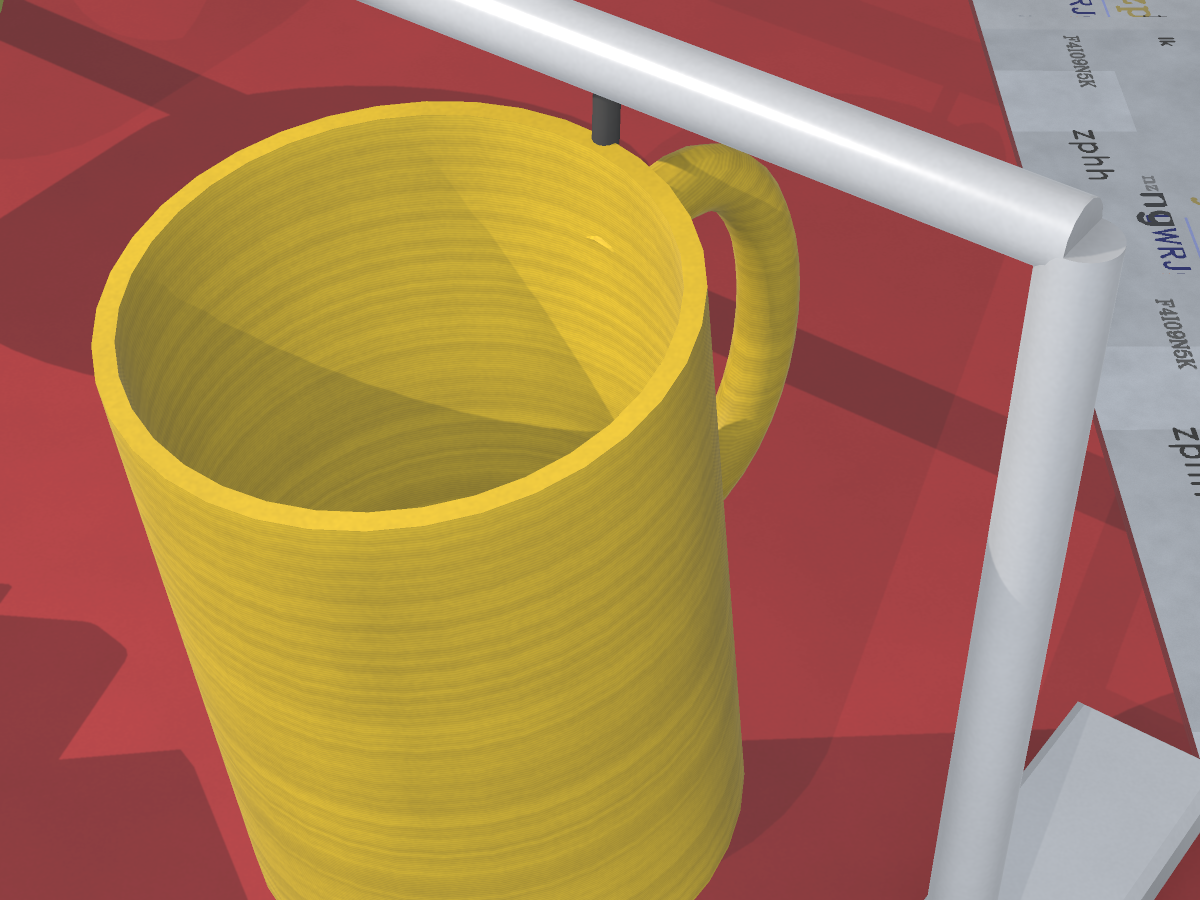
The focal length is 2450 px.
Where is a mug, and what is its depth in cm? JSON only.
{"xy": [432, 377], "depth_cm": 37.8}
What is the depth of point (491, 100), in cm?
62.7
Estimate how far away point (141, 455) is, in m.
0.301
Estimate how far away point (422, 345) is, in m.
0.373
